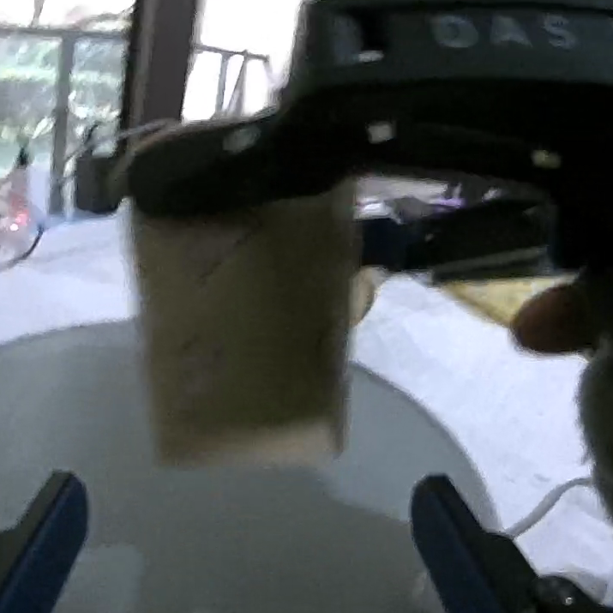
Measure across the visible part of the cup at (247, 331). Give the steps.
True size ~ 5.5 cm
Opposite edges: (143, 345), (359, 318)
Size in pixels = sqrt((359 - 143)**2 + (345 - 318)**2) = 218 px
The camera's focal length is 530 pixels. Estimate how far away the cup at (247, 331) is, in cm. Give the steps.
Distance from the camera = focal length * true size / size in pixels = 530 * 5.5 / 218 = 13.4 cm
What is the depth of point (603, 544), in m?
0.22
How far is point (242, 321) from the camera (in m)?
0.12
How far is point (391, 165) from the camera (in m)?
0.09
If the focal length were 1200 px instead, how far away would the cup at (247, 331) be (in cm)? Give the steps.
Distance from the camera = focal length * true size / size in pixels = 1200 * 5.5 / 218 = 30.3 cm
